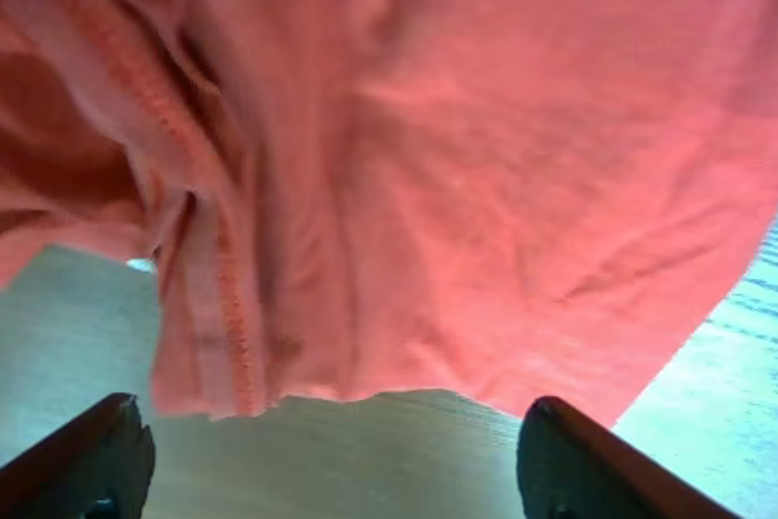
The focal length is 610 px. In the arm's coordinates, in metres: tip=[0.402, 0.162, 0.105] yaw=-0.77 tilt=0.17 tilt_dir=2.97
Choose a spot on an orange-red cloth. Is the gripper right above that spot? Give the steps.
Orange-red cloth: pixel (445, 133)
Going straight down, the gripper lands at: (376, 230)
Error right in the picture ~ 0.016 m
Error up in the picture ~ 0.028 m
Picture right, in the arm's axes = (cos(yaw), sin(yaw)) = (cos(-0.77), sin(-0.77)) = (0.718, -0.696)
Picture up, in the arm's axes = (-sin(yaw), cos(yaw)) = (0.696, 0.718)
Move = error right * picture right + error up * picture up = 0.016 * (0.718, -0.696) + 0.028 * (0.696, 0.718) = (0.031, 0.009) m
New position = tip + move = (0.402, 0.162) + (0.031, 0.009) = (0.433, 0.171) m
Distance to move = sqrt(0.031**2 + 0.009**2) = 0.032 m
Lined up (within 0.02 m)? 0.032 >= 0.02, so no
